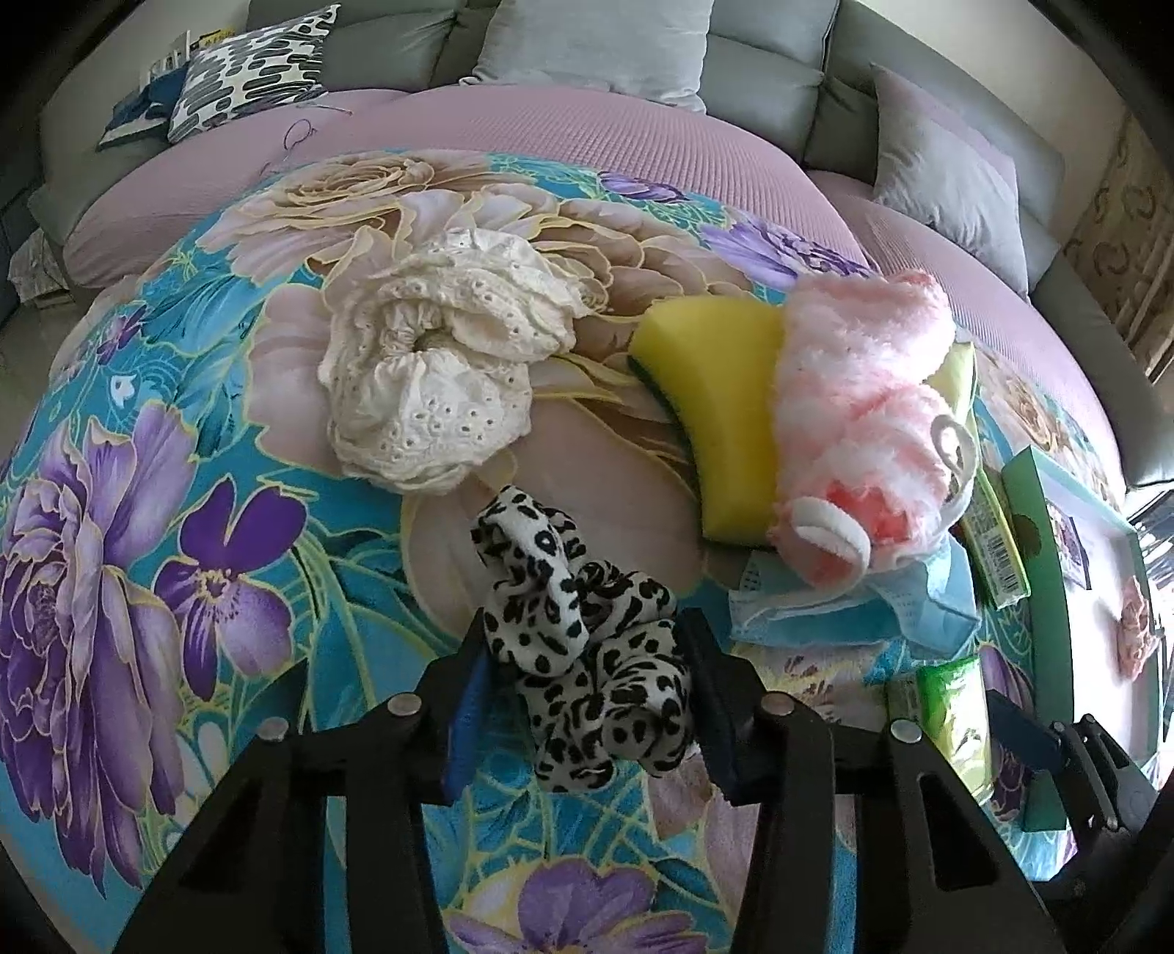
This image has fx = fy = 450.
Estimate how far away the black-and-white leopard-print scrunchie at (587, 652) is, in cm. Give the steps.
Actual size ≈ 4.5 cm
Edge pixels: (501, 664), (673, 594)
Size in the image = √((673 − 501)² + (664 − 594)²) = 186 px
Distance = focal length × actual size ÷ size in the image = 450 × 4.5 ÷ 186 = 10.9 cm
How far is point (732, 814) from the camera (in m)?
0.106
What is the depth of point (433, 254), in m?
0.129
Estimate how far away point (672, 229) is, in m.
0.250
